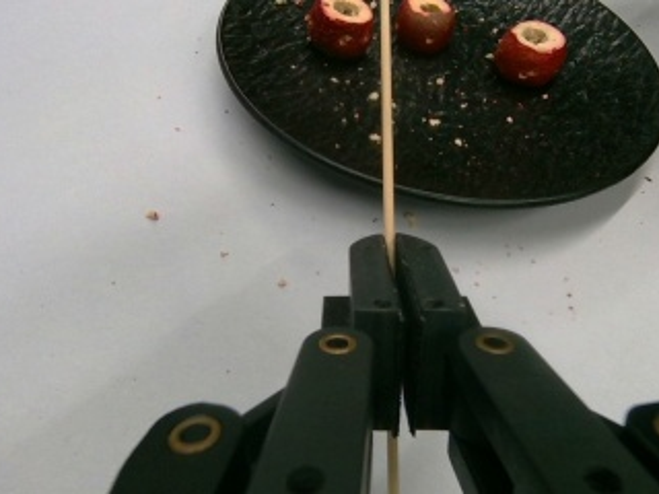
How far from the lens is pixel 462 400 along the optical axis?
7.1 cm

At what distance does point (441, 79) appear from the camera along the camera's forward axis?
212 mm

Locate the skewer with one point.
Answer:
[386, 132]

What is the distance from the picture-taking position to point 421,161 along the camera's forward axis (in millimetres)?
171

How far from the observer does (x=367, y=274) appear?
89 mm

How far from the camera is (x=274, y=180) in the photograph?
182 millimetres

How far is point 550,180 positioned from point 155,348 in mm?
151

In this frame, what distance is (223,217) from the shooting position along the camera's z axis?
0.558ft

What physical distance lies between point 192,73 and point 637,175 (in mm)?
213

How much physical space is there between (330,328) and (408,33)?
0.618 ft

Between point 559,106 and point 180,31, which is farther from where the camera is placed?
point 180,31

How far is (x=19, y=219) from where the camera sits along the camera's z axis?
0.165 m

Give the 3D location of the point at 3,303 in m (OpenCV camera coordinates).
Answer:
(-0.105, 0.018, 0.146)

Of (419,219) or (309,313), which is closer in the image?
(309,313)

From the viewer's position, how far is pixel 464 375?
0.221 ft

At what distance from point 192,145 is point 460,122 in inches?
4.56

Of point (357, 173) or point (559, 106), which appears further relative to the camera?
point (559, 106)

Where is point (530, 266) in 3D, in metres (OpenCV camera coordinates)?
(0.075, 0.007, 0.165)
